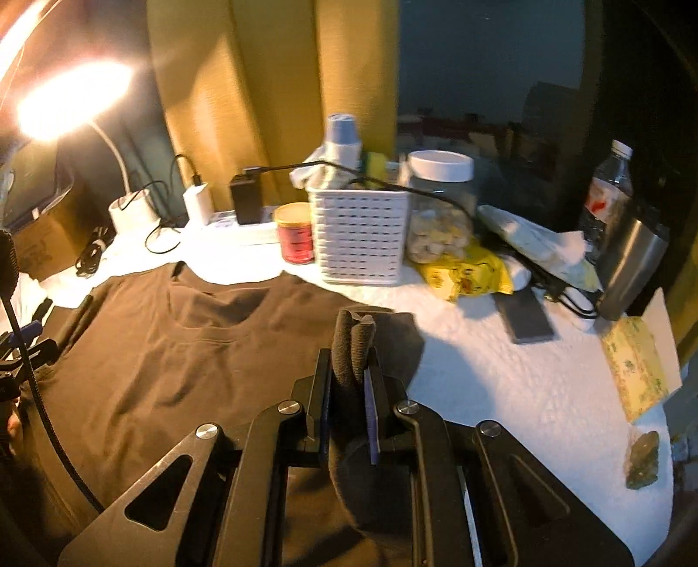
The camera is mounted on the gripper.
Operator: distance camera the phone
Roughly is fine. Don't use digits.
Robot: twenty-four centimetres
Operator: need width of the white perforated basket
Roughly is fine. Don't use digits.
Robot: nine centimetres
